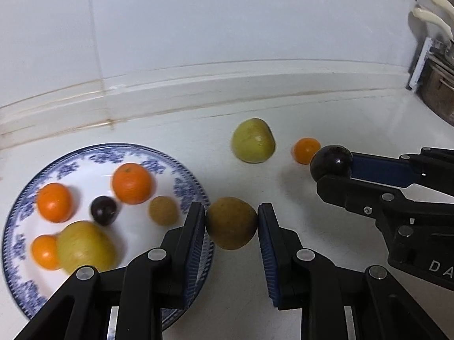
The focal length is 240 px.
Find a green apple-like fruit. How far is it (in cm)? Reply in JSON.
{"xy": [253, 140], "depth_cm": 25.1}
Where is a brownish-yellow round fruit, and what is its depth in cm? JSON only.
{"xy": [232, 222], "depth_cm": 11.1}
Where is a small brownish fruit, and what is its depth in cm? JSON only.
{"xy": [163, 210], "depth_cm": 19.9}
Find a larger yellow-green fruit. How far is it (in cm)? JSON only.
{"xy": [86, 247], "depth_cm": 13.9}
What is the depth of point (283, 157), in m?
0.290
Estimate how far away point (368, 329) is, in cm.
4.8
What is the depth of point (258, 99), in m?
0.385
